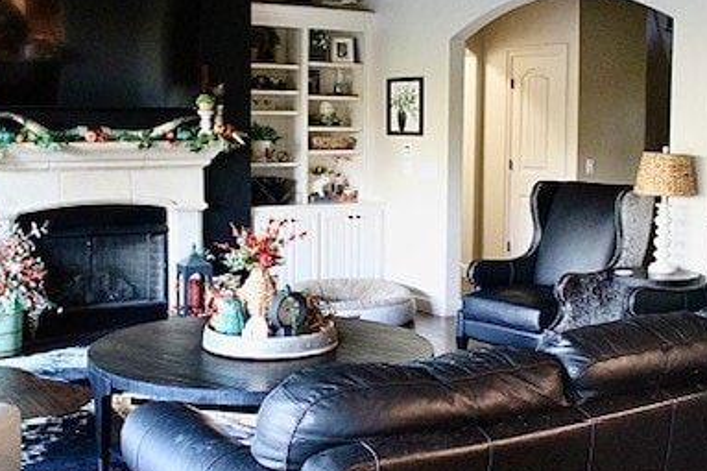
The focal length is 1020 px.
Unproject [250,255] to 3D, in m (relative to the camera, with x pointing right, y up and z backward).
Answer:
(-0.44, -0.09, -4.42)

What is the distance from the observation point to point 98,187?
7232 mm

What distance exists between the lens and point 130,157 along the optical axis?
728 cm

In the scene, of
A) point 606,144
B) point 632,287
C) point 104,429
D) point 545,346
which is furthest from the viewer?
point 606,144

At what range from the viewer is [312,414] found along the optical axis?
221 cm

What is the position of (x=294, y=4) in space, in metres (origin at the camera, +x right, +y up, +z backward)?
(-0.47, 1.83, -8.14)

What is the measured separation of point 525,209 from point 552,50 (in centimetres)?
142

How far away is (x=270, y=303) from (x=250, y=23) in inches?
157

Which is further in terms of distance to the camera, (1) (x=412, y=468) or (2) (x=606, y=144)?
(2) (x=606, y=144)

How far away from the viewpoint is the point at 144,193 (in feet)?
24.3

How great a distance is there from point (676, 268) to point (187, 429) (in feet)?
12.8

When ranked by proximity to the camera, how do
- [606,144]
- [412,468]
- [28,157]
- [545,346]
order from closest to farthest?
[412,468] → [545,346] → [28,157] → [606,144]

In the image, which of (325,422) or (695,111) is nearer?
(325,422)

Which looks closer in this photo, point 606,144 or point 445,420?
point 445,420

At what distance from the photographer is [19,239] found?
681cm

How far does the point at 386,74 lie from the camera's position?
855 centimetres

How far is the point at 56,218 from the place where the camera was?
285 inches

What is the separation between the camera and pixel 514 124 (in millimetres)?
9183

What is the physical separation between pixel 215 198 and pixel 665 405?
557 cm

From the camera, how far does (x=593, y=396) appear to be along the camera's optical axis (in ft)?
8.25

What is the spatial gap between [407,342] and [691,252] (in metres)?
2.36

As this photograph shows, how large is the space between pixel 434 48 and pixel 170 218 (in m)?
2.42

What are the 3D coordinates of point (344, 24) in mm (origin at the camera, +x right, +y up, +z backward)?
(-74, 1734, -8460)
